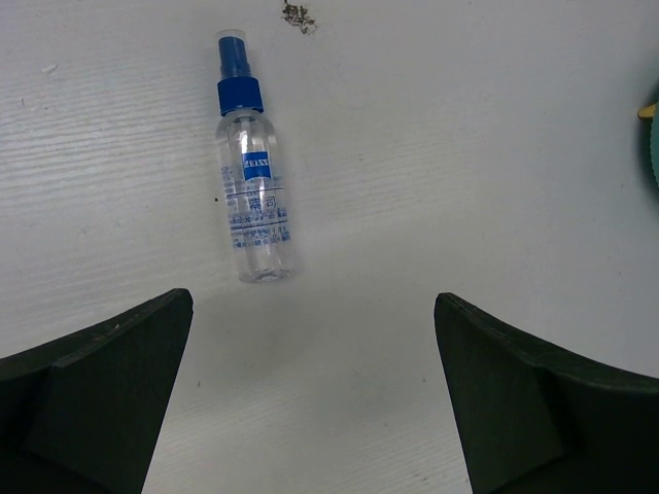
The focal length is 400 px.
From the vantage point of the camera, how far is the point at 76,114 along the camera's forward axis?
20.8 centimetres

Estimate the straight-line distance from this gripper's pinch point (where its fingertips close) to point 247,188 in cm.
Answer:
8.3

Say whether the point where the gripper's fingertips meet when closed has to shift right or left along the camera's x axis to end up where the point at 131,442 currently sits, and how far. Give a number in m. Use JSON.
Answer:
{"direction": "left", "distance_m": 0.047}

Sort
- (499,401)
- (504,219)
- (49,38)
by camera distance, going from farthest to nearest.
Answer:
(504,219) > (49,38) > (499,401)

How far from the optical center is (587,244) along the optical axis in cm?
30.2

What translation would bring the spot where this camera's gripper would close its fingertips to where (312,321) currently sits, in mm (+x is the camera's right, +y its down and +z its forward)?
(-3, 26, 102)

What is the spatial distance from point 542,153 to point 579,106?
0.047 metres

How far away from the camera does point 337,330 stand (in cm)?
25.6

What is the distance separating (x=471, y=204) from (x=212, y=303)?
0.180 m

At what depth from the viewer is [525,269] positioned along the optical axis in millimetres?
289

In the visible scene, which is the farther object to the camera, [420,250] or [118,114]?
[420,250]

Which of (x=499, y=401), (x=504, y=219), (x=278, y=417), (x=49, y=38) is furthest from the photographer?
(x=504, y=219)

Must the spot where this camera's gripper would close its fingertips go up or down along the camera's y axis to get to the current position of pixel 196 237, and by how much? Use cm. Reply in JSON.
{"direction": "up", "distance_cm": 2.6}

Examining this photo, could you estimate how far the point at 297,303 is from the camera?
24.8cm

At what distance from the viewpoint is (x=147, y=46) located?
21.4cm

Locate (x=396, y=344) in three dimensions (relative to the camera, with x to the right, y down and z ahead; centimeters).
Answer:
(4.7, 6.1, 26.8)

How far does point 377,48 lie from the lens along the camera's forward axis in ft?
0.810

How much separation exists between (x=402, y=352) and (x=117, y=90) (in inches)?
9.06

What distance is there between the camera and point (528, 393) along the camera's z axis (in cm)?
8.1

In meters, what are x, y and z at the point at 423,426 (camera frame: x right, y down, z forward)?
(0.068, 0.121, 0.279)

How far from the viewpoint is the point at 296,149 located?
239 mm

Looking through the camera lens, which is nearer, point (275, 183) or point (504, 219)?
point (275, 183)

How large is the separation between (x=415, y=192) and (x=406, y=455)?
180 mm

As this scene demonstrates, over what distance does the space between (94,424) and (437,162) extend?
23.6 cm

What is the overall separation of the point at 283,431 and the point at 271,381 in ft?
0.114

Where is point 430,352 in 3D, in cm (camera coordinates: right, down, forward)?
(7.2, 6.8, 27.5)

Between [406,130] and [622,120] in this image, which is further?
[622,120]
